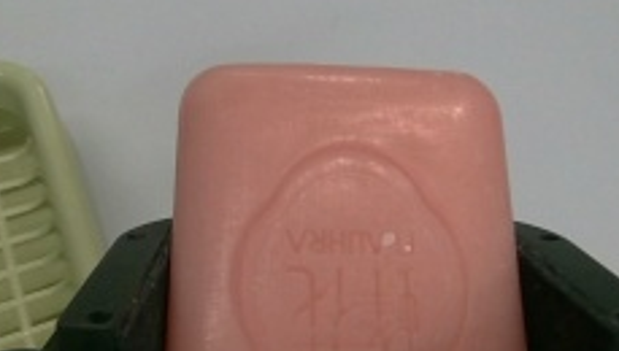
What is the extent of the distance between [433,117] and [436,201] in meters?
0.013

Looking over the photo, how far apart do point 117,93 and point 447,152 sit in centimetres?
16.0

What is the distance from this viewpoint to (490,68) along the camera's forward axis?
0.244 meters

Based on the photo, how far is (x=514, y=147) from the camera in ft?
0.738

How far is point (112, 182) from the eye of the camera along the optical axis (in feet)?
0.643

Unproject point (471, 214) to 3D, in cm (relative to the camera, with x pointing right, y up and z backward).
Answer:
(2.3, -0.6, -8.5)

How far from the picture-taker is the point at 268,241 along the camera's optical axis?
0.080 m

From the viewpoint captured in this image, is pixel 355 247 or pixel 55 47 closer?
pixel 355 247

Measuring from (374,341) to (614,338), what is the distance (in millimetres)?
28

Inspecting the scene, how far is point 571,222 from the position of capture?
0.690ft

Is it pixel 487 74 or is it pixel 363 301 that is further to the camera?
pixel 487 74

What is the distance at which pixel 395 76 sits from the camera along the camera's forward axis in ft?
0.297

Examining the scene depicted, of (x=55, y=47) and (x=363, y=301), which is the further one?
(x=55, y=47)

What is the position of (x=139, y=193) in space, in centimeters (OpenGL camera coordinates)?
(-5.8, -0.6, -19.5)

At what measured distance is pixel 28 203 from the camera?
17.0 centimetres

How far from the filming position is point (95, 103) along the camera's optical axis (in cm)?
21.2

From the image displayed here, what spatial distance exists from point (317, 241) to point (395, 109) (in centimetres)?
2.3

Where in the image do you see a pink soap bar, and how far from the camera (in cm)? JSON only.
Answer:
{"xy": [350, 311], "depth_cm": 7.8}
